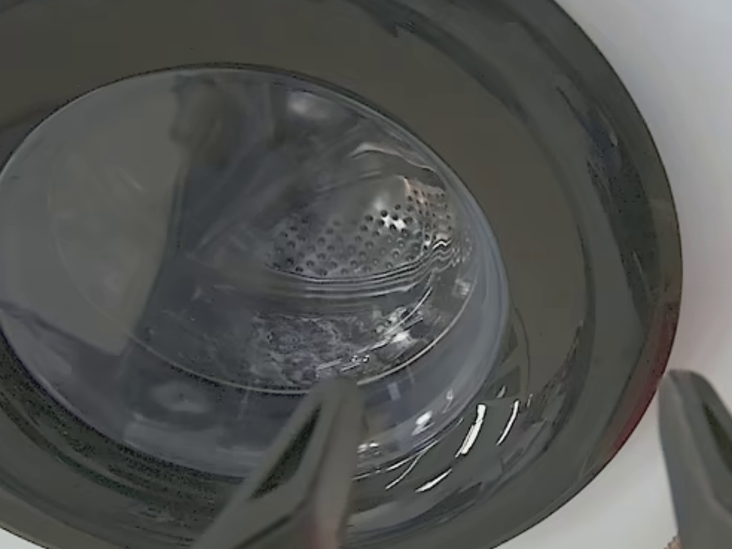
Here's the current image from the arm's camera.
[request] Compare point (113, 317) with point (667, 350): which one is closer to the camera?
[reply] Point (667, 350) is closer.
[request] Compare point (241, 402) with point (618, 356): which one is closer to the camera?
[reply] Point (618, 356) is closer.
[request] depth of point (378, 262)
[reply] 51 centimeters.
